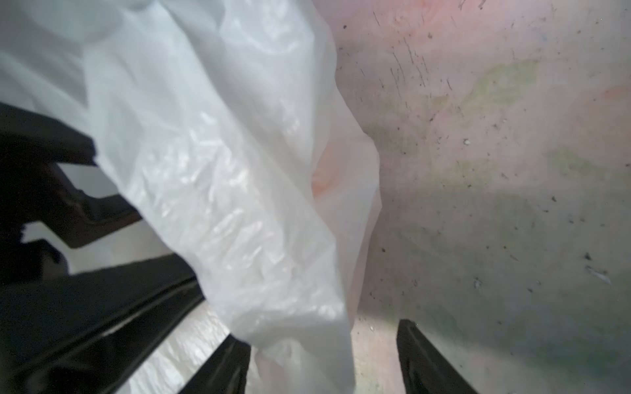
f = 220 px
Query: What distance separates the spot at pixel 387,360 from the camera?
Result: 15.0 cm
Query: How far into the scene is the spot at pixel 544,301, counting from the camera?
Result: 13.0 cm
Query: Say the depth of the spot at pixel 582,212.
Result: 13.1 cm
Query: Need depth of the spot at pixel 509,142 from the camera.
Result: 14.8 cm
Query: Guess how far the spot at pixel 521,82 is from the lens.
Result: 15.2 cm
Query: The spot at pixel 582,212 to the spot at pixel 450,59, how far?
Result: 12.7 cm
Query: I'd like the distance from the camera to the spot at pixel 450,59.
Result: 16.9 cm
Query: How far is the spot at pixel 448,92 from where the picture was taken?
Result: 16.6 cm
